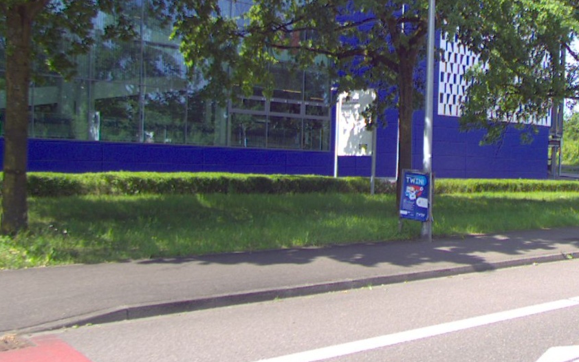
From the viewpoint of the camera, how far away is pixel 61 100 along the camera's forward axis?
5594cm

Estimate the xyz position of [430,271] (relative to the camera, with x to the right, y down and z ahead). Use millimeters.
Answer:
(2015, 1240, 9640)

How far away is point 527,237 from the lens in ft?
44.7

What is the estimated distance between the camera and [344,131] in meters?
27.1

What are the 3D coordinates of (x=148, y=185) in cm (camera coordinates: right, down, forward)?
(-424, 14, 2117)

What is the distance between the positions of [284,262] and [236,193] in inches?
539

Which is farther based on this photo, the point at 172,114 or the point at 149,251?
the point at 172,114

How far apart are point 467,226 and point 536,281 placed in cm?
508

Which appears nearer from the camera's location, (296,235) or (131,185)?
(296,235)

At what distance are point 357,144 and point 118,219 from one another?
40.2 ft

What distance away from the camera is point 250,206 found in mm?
19315

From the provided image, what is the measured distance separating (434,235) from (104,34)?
35.1 feet

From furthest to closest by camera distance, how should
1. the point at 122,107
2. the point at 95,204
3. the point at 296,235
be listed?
1. the point at 122,107
2. the point at 95,204
3. the point at 296,235

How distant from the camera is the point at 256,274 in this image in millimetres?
8814

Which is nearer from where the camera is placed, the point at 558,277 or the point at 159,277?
the point at 159,277

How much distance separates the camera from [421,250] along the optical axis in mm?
11334

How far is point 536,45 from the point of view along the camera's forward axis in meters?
23.7

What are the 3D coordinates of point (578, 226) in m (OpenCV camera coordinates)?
(6.92, 1.04, 15.88)

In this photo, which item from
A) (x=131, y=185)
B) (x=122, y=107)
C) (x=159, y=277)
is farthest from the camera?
(x=122, y=107)

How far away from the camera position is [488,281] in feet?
29.9

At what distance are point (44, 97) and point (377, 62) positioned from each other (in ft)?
112

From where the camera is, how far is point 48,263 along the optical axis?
30.0ft

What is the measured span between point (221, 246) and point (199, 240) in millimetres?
1030
